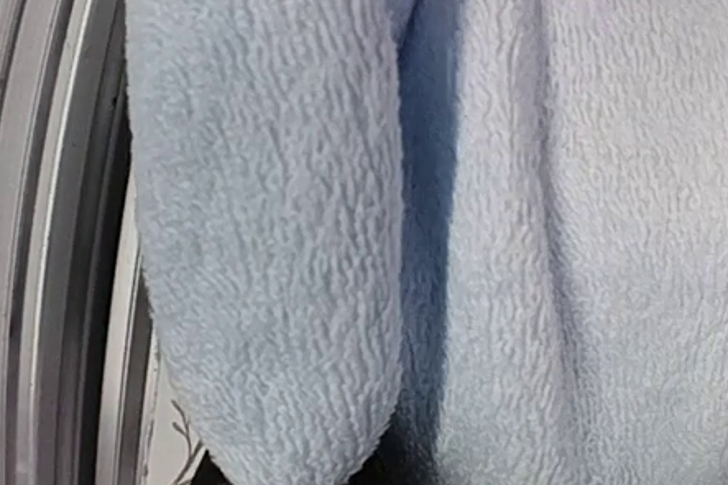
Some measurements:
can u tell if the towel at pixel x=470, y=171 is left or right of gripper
right
